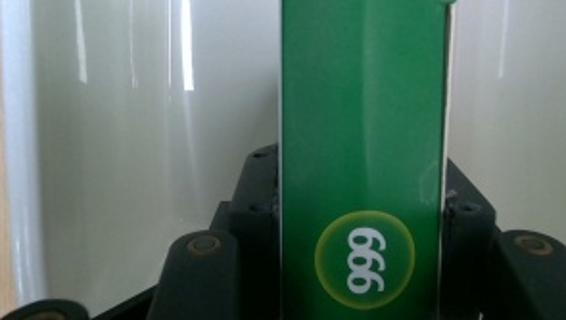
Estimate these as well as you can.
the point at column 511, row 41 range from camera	22.5 cm
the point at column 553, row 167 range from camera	23.3 cm
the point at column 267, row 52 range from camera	22.5 cm
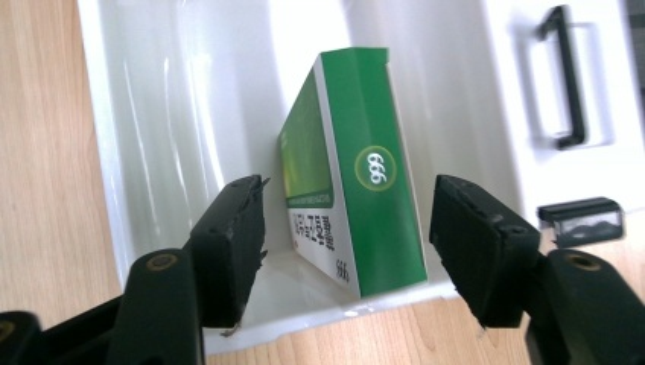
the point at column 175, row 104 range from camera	24.7 cm
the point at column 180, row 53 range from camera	24.8 cm
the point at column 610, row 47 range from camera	28.6 cm
